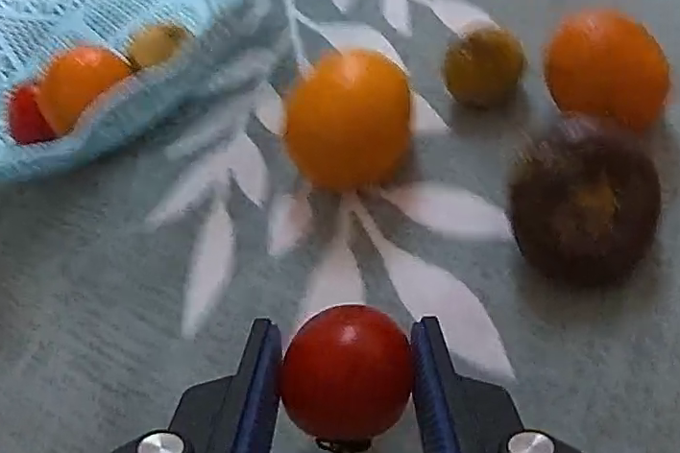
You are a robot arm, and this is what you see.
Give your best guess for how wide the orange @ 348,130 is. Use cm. roughly 3.7 cm
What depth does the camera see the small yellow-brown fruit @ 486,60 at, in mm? roughly 179 mm
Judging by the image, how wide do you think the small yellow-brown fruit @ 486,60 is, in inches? roughly 1.0 in
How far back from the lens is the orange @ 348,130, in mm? roughly 164 mm
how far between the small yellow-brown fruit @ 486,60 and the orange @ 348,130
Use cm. roughly 5.1 cm
